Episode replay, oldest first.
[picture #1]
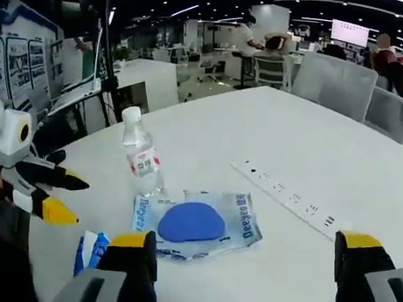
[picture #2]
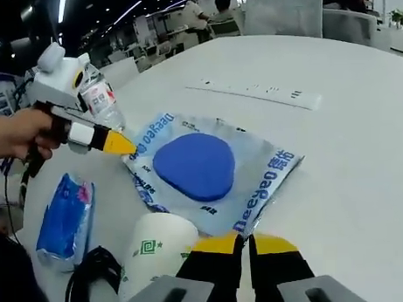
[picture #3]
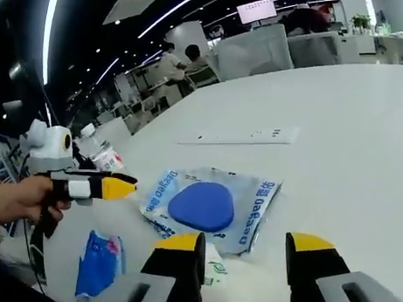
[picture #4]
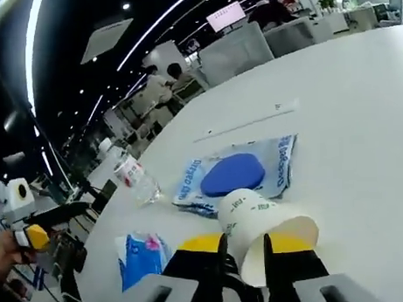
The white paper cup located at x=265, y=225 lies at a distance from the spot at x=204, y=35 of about 162.5 inches.
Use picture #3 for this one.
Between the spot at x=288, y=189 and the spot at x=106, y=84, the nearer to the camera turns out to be the spot at x=288, y=189.
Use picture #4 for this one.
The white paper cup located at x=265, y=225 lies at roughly 4.4 inches from the camera.
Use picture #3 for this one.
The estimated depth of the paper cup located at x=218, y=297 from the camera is 5.9 inches.
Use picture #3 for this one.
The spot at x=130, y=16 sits 115.3 inches from the camera.
